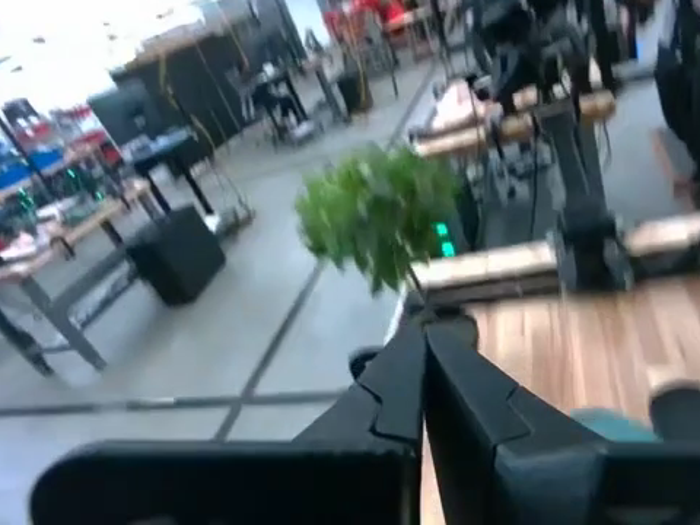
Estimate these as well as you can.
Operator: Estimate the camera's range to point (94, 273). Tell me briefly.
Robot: 3.57 m.
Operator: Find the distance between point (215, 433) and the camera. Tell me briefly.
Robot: It's about 2.35 m away.
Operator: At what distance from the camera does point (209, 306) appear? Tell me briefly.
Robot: The camera is 3.64 m from point (209, 306).
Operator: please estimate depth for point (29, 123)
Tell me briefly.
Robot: Its depth is about 4.28 m.
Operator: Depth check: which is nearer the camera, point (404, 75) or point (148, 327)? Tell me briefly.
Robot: Closer: point (148, 327)
